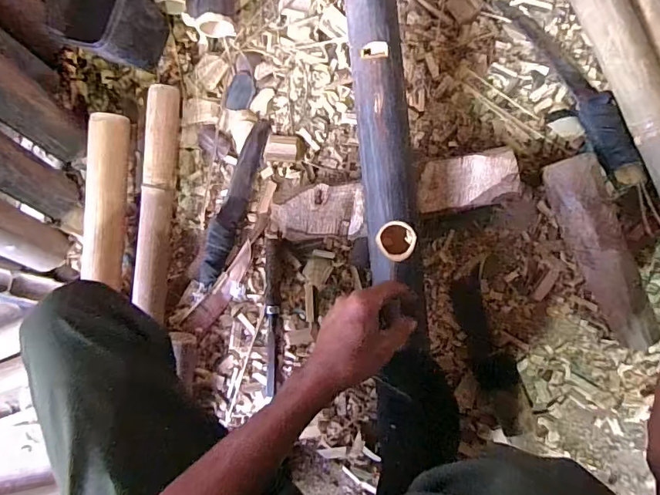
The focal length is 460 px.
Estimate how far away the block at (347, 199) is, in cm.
64.1
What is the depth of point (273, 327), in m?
0.679
